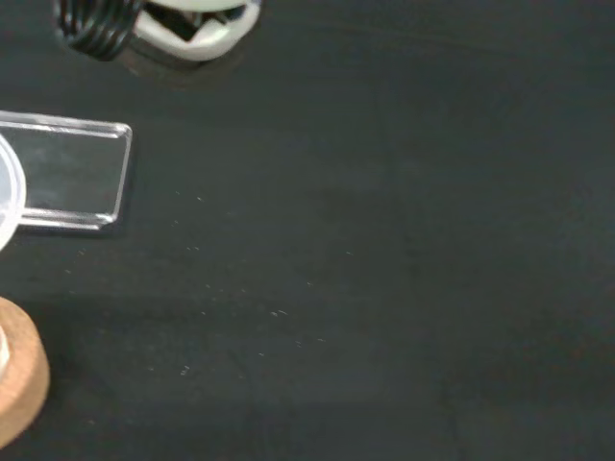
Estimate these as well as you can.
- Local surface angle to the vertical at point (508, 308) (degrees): 90 degrees
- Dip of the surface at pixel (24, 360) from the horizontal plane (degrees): 7 degrees
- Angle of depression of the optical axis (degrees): 47 degrees
